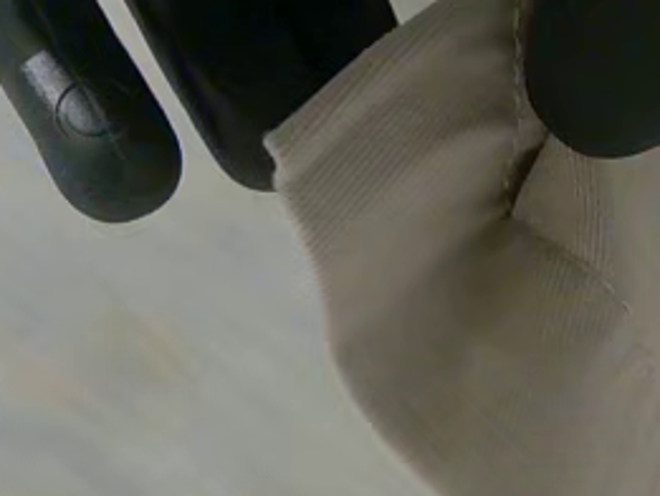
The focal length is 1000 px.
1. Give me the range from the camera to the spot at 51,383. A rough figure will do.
604mm
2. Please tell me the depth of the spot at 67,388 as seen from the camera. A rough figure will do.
603mm
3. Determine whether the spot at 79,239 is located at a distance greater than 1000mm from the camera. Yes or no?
No
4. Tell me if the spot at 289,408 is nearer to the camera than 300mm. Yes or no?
No
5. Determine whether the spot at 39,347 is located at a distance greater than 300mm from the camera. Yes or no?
Yes
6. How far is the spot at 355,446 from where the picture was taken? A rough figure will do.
590mm
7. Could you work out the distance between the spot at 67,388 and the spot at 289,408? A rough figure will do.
133mm
